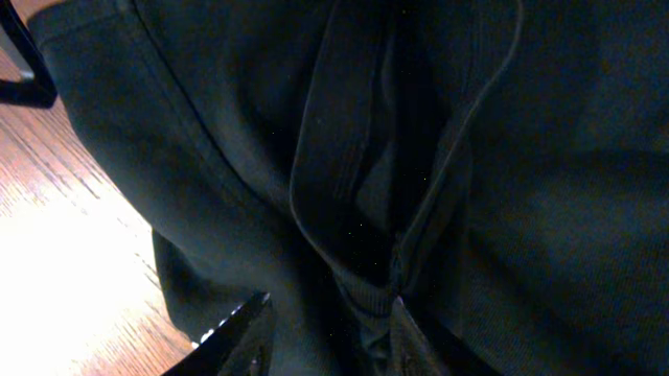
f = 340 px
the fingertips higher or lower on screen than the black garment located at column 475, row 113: lower
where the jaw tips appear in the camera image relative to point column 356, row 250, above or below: below
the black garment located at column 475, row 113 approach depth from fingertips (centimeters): 6.0
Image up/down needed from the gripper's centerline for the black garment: up
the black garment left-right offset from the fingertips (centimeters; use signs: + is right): 5.5
